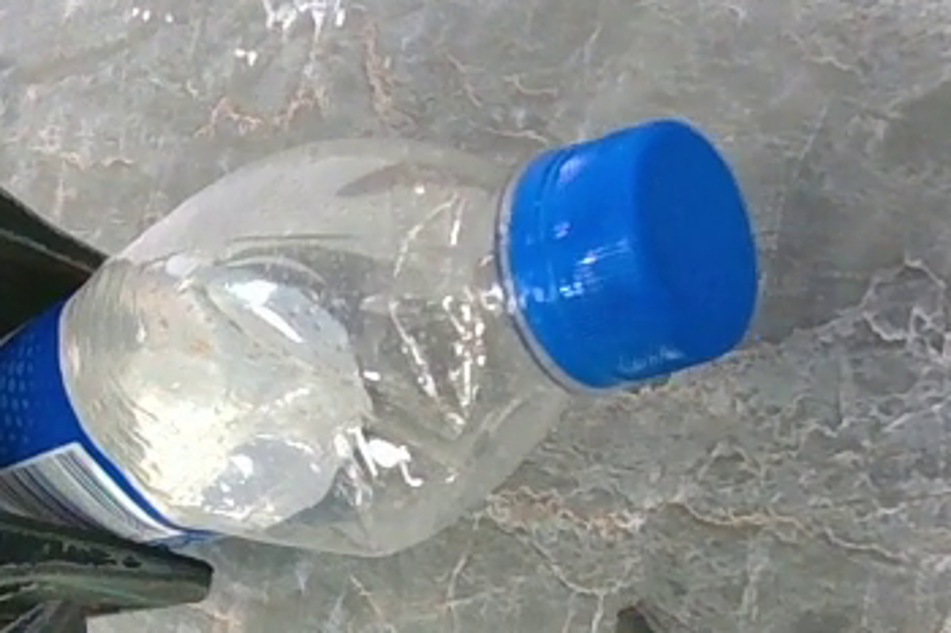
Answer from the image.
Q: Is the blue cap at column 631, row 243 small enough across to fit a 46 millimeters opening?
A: yes
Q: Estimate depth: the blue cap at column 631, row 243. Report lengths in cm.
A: 12.4
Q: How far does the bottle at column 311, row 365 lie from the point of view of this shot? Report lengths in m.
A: 0.152
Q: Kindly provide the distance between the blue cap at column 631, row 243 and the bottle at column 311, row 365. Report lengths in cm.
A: 4.6
